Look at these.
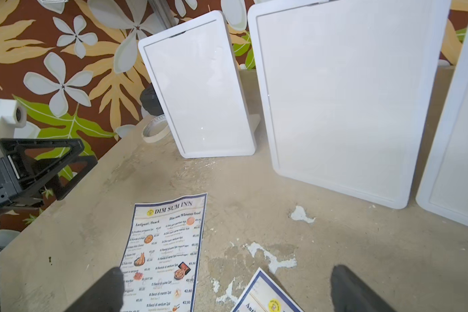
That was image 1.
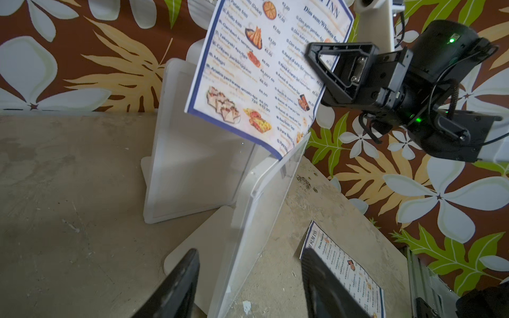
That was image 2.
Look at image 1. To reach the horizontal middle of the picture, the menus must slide right.
